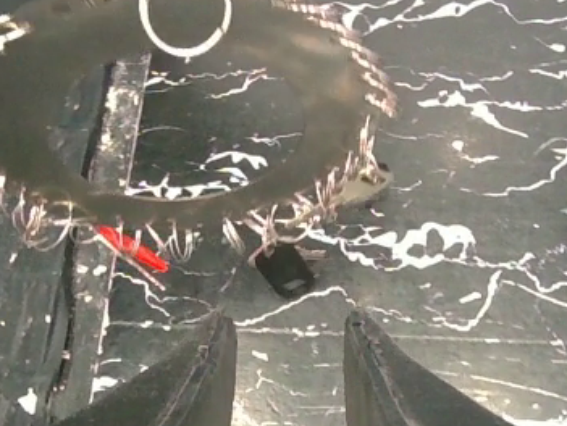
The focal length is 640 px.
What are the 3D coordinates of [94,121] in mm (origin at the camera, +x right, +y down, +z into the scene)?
(-122, -59, 415)

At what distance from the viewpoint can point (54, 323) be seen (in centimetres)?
36.1

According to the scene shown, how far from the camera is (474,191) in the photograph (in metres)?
0.353

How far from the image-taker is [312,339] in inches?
13.09

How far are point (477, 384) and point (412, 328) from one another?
0.042 meters

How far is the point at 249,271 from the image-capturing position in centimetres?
35.3

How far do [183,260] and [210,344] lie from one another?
0.810ft

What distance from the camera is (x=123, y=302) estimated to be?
0.356m

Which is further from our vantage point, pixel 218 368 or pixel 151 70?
pixel 151 70

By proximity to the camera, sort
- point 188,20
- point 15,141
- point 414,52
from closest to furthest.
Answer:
point 188,20 → point 15,141 → point 414,52

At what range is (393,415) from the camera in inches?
3.28

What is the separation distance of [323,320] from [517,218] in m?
0.119

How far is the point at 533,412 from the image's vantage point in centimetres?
30.2

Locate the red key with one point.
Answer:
[133, 247]

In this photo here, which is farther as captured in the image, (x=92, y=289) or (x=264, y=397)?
(x=92, y=289)

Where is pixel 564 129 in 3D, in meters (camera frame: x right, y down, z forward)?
(0.161, -0.047, 0.360)

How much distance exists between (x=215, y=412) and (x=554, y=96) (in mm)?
329

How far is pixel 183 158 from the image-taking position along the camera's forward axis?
1.274ft
